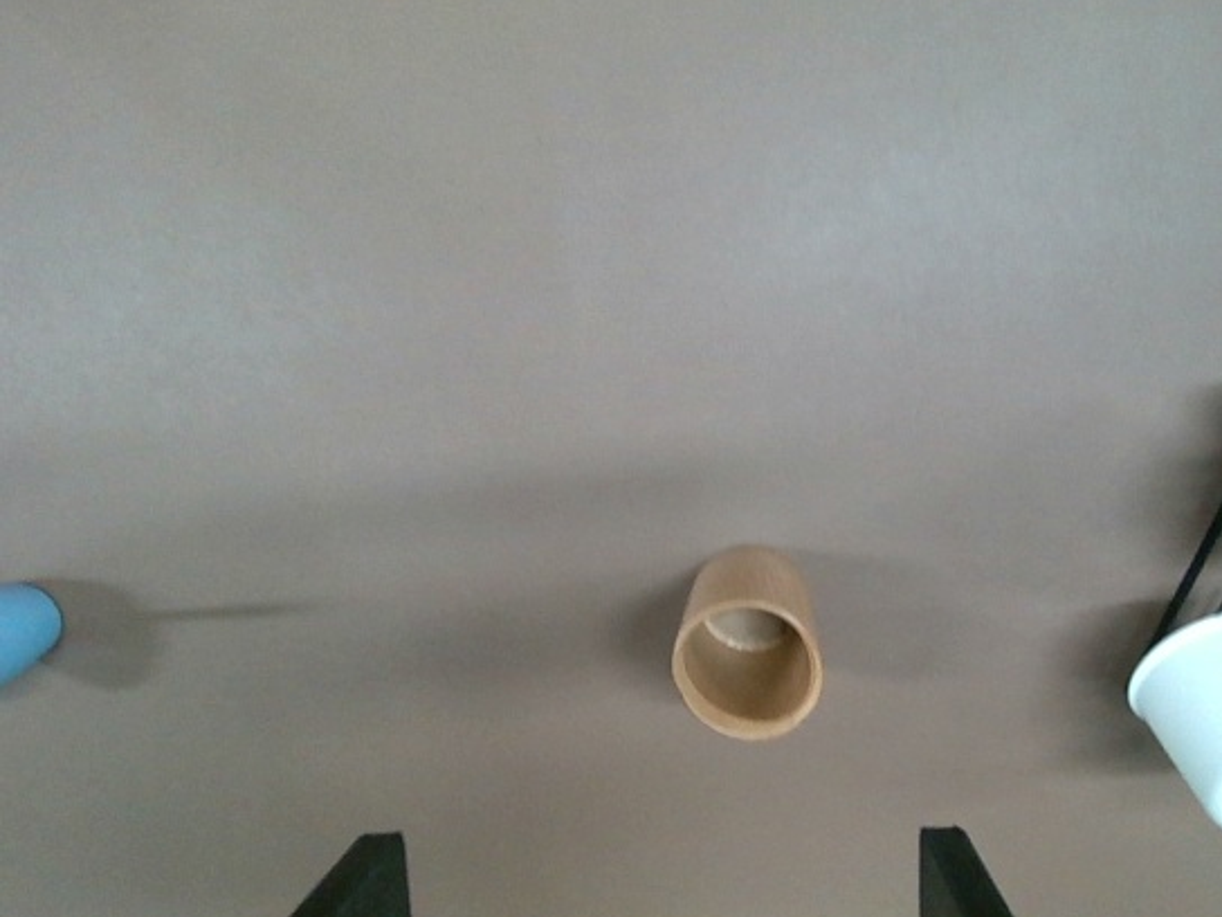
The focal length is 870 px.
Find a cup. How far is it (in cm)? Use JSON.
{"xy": [21, 632], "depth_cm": 57.5}
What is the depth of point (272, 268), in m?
0.557
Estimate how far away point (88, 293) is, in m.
0.565
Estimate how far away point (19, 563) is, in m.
0.609
